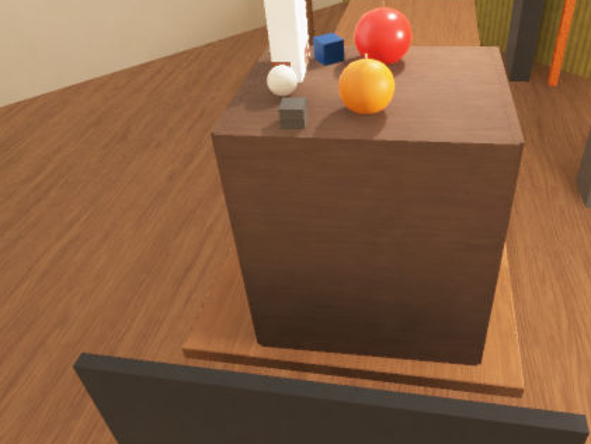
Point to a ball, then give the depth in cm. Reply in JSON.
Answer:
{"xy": [282, 80], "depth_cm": 66.9}

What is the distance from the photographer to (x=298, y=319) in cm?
82.7

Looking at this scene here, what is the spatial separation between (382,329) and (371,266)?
0.445 feet

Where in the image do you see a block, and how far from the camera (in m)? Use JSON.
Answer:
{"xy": [294, 113], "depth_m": 0.611}

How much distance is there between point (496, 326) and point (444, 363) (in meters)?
0.12

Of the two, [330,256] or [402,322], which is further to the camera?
[402,322]

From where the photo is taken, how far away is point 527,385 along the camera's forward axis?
1.55m

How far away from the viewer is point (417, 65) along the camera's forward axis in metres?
0.74

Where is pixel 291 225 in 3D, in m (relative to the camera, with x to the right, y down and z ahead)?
(-0.005, 0.004, 0.702)

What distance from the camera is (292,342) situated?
2.845ft

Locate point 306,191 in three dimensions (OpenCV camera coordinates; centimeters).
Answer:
(1.5, -3.8, 65.9)

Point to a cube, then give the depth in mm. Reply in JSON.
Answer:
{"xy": [329, 49], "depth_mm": 750}

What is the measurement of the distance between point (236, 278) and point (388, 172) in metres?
0.49

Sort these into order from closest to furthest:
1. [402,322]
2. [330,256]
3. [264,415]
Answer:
[264,415] < [330,256] < [402,322]

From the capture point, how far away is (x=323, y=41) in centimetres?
74.9

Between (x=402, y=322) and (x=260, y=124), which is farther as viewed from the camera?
(x=402, y=322)

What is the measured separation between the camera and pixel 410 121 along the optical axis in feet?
2.02

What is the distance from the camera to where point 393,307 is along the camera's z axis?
0.77 meters

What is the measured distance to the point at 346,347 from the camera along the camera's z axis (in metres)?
0.85

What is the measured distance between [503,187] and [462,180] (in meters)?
0.05
